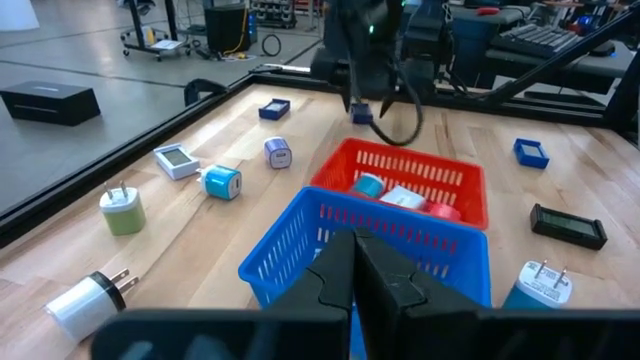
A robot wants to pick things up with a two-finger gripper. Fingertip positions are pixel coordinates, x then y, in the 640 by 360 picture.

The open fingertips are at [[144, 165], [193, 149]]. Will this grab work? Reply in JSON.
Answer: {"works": true}

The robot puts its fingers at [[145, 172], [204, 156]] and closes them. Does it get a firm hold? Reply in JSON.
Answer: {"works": true}

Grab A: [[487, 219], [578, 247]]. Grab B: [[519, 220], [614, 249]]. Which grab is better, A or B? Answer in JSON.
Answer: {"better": "B", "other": "misses"}

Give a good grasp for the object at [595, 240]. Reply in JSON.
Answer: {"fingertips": [[518, 219], [610, 239]]}

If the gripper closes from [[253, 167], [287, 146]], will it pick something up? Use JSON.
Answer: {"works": true}

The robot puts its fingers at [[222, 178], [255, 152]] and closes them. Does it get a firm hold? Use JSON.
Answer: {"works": false, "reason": "misses"}

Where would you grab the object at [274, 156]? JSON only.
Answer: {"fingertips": [[256, 158], [298, 157]]}

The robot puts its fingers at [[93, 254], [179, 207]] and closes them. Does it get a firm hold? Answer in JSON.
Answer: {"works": false, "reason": "misses"}

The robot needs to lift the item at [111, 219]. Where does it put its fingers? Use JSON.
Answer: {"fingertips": [[92, 223], [155, 204]]}

